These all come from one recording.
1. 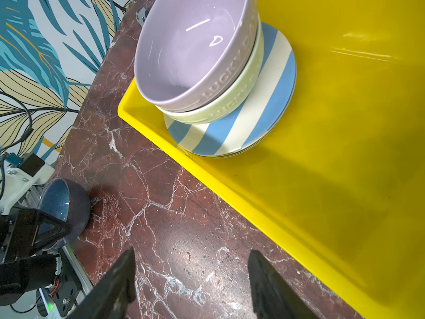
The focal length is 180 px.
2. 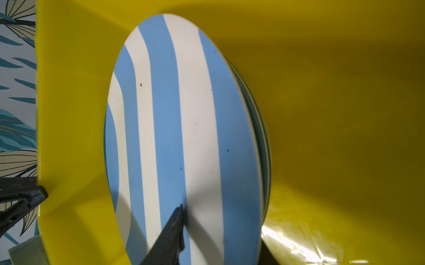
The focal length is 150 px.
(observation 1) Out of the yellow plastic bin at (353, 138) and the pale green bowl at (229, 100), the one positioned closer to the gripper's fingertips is the pale green bowl.
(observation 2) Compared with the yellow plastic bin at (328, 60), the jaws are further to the left in the image.
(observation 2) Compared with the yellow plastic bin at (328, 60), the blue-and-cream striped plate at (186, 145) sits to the left in the photo.
